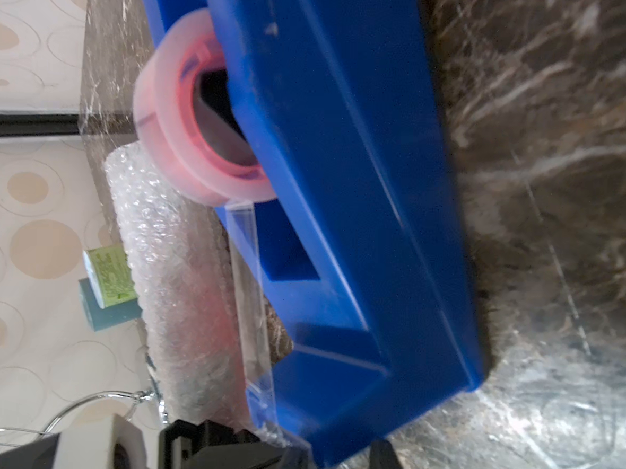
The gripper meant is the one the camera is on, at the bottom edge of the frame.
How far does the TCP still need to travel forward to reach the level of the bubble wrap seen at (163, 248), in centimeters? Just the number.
15.3
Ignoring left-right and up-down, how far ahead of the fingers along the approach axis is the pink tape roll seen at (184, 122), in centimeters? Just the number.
2.9
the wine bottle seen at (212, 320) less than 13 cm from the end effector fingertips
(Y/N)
N
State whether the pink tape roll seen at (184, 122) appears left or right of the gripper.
left
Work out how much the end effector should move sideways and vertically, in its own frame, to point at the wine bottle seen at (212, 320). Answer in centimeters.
left: 9.1; down: 6.2
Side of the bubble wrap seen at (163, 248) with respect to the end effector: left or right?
left
